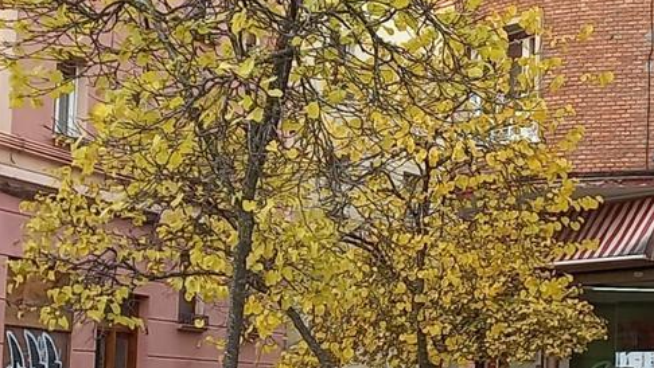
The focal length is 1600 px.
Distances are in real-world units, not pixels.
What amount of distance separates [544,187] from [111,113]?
878 centimetres

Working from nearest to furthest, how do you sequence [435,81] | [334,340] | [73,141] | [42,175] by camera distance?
[435,81] < [73,141] < [334,340] < [42,175]

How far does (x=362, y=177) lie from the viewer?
1034 centimetres

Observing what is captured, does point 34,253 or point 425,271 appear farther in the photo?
point 425,271

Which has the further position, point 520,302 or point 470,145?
point 520,302

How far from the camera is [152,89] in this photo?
8.61 metres

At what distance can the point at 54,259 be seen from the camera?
431 inches

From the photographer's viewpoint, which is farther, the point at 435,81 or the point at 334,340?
the point at 334,340

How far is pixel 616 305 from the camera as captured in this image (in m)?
22.9

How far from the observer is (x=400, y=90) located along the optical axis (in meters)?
8.92

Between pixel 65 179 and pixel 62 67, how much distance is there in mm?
1961

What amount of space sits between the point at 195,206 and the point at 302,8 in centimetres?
156

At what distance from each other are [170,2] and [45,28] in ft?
2.28

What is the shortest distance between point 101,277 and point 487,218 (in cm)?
664

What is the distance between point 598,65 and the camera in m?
22.2

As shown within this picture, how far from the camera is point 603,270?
22.8 m

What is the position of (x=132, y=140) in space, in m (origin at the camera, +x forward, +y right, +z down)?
(8.97, -1.07, -0.24)

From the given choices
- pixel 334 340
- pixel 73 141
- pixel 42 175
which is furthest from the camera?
pixel 42 175

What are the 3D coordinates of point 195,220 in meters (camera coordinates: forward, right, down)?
(9.70, -0.79, 0.22)

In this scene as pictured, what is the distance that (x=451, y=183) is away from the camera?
15338 mm

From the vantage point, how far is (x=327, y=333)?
16473mm

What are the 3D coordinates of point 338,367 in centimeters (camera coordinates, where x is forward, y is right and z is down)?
(1515, 11, 174)

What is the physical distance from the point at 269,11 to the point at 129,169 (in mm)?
2043
